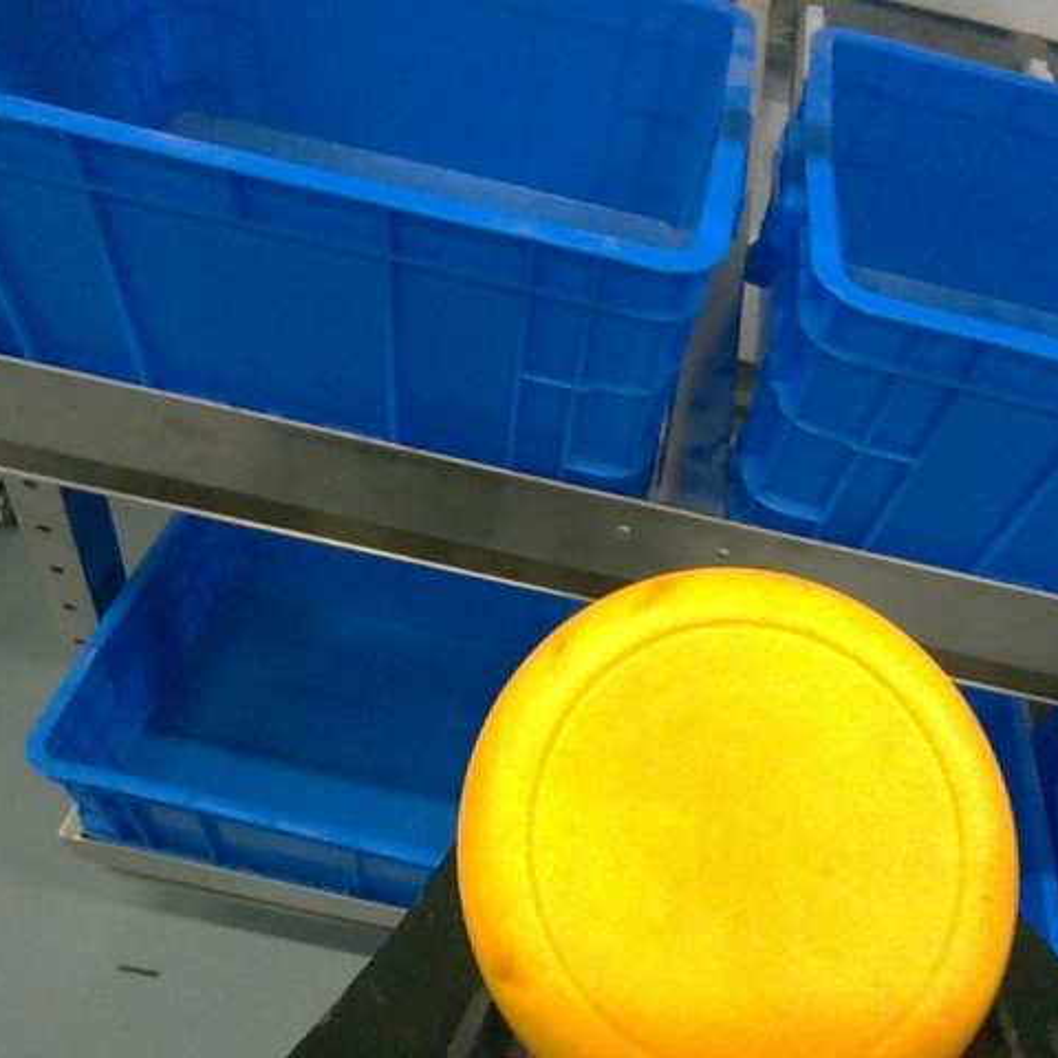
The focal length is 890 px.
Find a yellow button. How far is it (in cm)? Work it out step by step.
Pixel: (737, 807)
Endpoints: (459, 812), (1012, 812)
Apparent size = 1012 - 459 = 553 px
Actual size ~ 4.3 cm
Distance = focal length * actual size / apparent size = 890 * 4.3 / 553 = 6.9 cm
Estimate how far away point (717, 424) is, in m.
0.51
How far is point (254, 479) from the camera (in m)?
0.48
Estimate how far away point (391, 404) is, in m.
0.44
